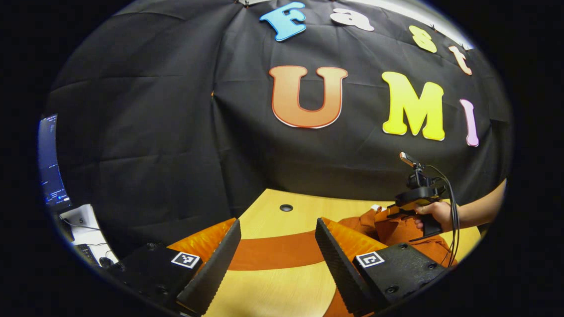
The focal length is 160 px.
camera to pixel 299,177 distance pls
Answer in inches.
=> about 27.8 in
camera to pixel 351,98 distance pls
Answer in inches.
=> about 21.2 in
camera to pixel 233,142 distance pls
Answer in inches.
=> about 28.1 in
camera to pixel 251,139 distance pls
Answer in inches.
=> about 27.0 in
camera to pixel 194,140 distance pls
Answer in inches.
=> about 24.0 in
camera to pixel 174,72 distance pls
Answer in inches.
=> about 18.3 in
